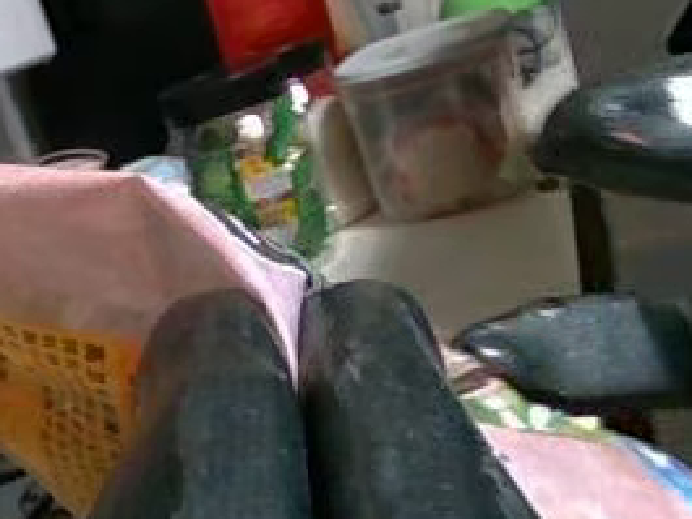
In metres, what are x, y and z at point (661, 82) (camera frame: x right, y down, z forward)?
(0.048, -0.028, 0.173)

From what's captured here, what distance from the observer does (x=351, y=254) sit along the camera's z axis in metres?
0.845

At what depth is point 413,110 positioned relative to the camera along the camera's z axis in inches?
32.64

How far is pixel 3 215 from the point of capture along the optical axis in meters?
0.117

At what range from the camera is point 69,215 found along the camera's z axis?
4.45 inches

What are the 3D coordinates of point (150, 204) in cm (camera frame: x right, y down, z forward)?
(-2.0, -0.5, 10.7)

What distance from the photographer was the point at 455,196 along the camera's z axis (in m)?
0.844

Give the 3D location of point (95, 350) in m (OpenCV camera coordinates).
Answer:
(-0.028, 0.011, 0.117)

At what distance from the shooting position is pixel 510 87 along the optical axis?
32.64 inches

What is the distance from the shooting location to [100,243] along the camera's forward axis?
112mm

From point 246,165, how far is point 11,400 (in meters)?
0.678

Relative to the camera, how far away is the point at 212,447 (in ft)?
0.213

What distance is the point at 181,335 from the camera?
86 millimetres
